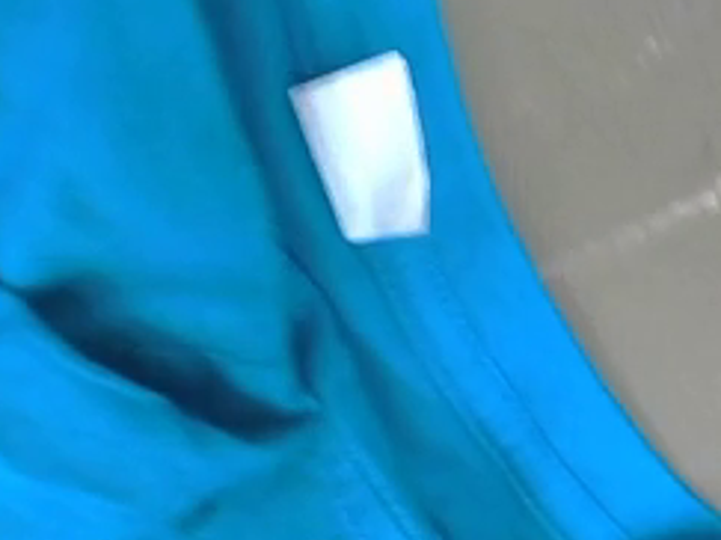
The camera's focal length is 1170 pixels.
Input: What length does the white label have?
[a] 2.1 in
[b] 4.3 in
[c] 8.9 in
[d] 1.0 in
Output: [d]
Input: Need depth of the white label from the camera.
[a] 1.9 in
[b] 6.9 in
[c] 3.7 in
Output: [b]
